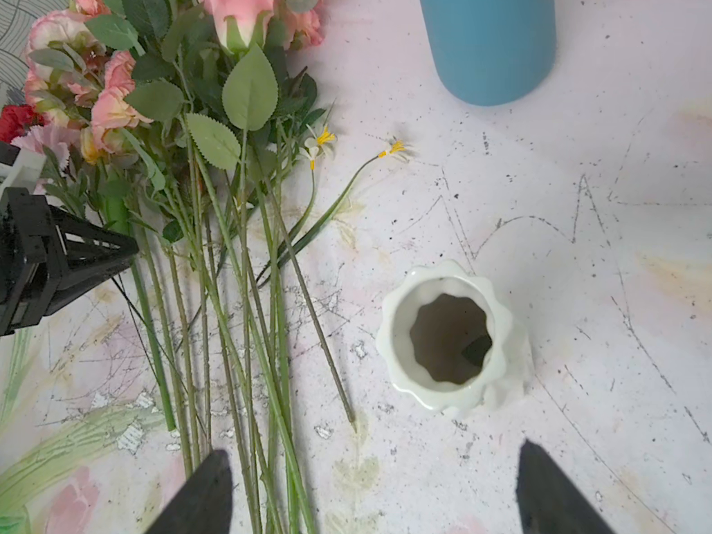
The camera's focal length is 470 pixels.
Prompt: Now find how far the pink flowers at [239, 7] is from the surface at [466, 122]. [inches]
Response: Roughly 8.2 inches.

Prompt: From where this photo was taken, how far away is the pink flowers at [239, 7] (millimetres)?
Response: Roughly 363 millimetres.

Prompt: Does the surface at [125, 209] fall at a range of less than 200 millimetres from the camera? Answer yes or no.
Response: No.

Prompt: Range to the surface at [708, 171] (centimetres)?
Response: Roughly 31.0 centimetres.

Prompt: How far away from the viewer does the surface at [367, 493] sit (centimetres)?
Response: Roughly 35.3 centimetres.

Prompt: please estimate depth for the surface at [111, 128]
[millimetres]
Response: Roughly 417 millimetres.

